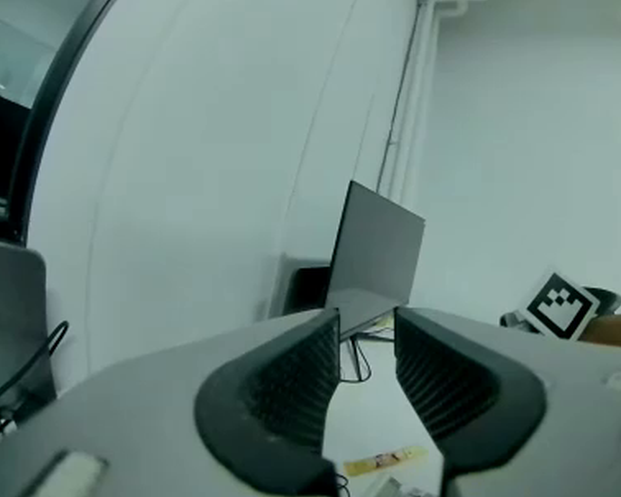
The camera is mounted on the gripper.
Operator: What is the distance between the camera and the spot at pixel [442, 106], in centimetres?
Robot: 119.6 cm
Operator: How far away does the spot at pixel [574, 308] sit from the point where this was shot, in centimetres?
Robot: 15.0 cm
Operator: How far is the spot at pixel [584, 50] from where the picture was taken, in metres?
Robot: 0.626 m
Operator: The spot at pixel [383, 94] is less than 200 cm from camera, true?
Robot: yes
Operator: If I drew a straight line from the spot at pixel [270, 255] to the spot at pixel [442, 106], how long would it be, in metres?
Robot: 1.354 m
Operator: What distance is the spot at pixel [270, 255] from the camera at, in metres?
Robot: 0.688 m
